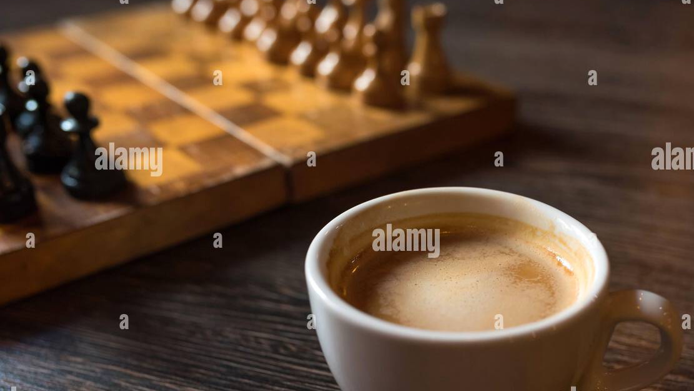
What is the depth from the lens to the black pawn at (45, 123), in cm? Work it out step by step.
Edge pixels: (24, 76), (55, 175)
Physical size across the line of sight ≈ 4.5 cm
Size in the image = √((55 − 24)² + (175 − 76)²) = 104 px
Focal length ≈ 830 px
Depth = focal length × physical size ÷ size in the image = 830 × 4.5 ÷ 104 = 35.9 cm
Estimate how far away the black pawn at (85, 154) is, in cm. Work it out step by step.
Edge pixels: (64, 96), (111, 198)
Physical size across the line of sight ≈ 4.6 cm
Size in the image = √((111 − 64)² + (198 − 96)²) = 112 px
Depth = focal length × physical size ÷ size in the image = 830 × 4.6 ÷ 112 = 34.1 cm
